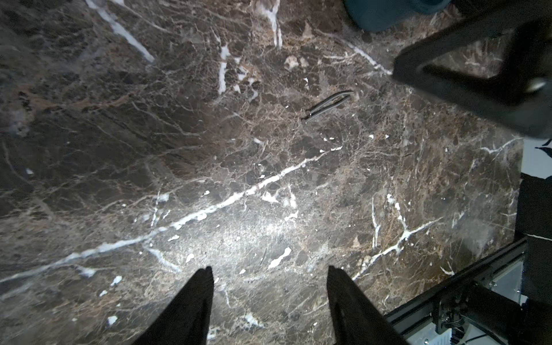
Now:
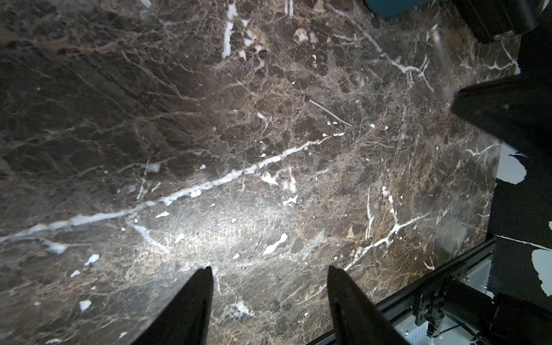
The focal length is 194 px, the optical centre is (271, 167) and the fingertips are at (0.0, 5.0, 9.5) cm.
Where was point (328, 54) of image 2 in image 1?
[320, 75]
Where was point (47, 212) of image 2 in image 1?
[79, 243]
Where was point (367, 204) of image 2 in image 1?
[372, 213]
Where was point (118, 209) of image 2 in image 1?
[135, 236]
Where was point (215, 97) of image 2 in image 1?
[214, 129]
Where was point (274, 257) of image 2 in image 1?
[279, 270]
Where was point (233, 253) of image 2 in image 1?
[239, 268]
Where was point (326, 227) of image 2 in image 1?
[330, 239]
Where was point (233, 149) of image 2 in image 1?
[233, 174]
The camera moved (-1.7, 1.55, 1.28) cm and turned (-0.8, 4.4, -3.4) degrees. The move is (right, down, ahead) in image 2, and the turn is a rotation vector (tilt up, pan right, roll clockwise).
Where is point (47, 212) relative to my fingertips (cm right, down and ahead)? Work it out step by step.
Match in image 1: (79, 243)
Lens distortion: small, but non-square pixels can throw off triangulation
Depth ~ 11.9 cm
Right of the camera ~ -13.8 cm
Down from the camera ~ 2.6 cm
From the fingertips = (right, down, depth) - fingertips = (-13.8, 2.6, 11.9) - (0.0, 5.0, 9.5) = (-13.8, -2.4, 2.4) cm
Would closing now pinch that exact spot? no
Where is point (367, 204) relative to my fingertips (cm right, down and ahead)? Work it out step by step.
Match in image 1: (372, 213)
Lens distortion: small
With the camera's turn undone = (372, 213) rotated by (0.8, -4.4, 3.4) degrees = (351, 214)
Shift in x = 351 - 367 = -16 px
Pixels from centre = 351 - 271 = 80 px
Depth = (focal length * move right - pixels from centre * move ahead) / shift = (194 * (-1.7) - 80 * 1.28) / (-16) = (-329.8 - 102.4) / (-16) = -432.2 / (-16) = 27.0 cm
Right of the camera ~ 13.5 cm
Down from the camera ~ 4.8 cm
From the fingertips = (right, down, depth) - fingertips = (13.5, 4.8, 27.0) - (0.0, 5.0, 9.5) = (13.5, -0.2, 17.5) cm
Would closing now pinch that exact spot? no
